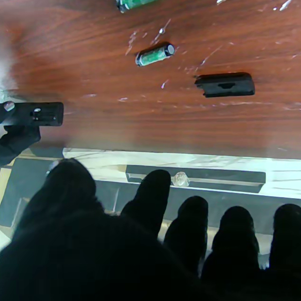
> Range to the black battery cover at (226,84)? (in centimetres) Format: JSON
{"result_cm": 25.2}
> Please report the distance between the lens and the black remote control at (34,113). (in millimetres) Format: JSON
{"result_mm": 382}
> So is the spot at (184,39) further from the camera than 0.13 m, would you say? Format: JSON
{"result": true}
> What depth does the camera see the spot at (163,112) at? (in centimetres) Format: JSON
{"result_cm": 34.7}
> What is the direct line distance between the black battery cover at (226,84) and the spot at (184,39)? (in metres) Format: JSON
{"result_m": 0.071}
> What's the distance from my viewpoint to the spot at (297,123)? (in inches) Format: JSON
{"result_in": 12.4}
